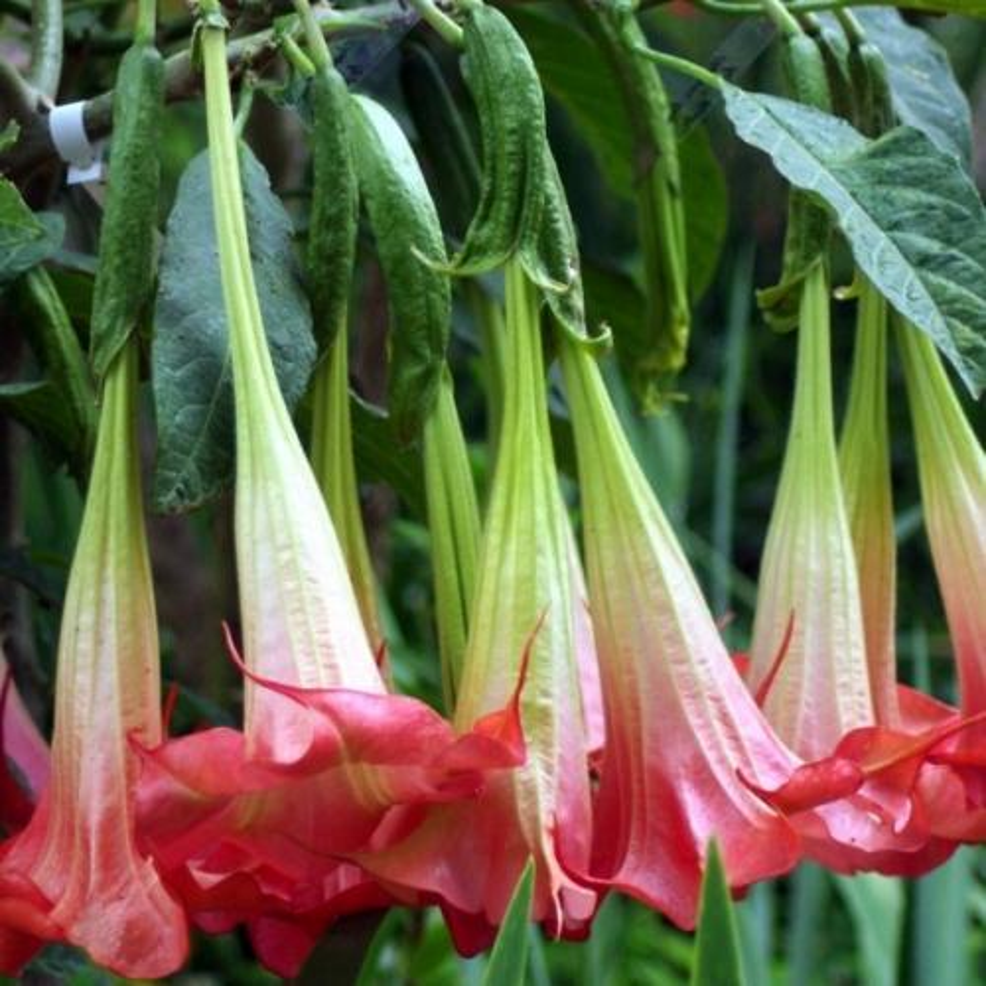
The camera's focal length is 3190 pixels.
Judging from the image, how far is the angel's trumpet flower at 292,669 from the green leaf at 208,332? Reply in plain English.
A straight line from the angel's trumpet flower at 292,669 to the green leaf at 208,332 would be 107 mm long.
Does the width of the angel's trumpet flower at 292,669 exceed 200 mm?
No
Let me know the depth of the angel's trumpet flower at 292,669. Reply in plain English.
From the lens, the angel's trumpet flower at 292,669 is about 829 mm away.
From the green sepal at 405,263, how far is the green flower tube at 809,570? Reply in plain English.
From the green sepal at 405,263 to the green flower tube at 809,570 it is 157 mm.
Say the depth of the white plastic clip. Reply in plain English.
The scene depth at the white plastic clip is 970 mm.
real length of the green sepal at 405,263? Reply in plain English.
A ruler laid along the green sepal at 405,263 would read about 93 mm.
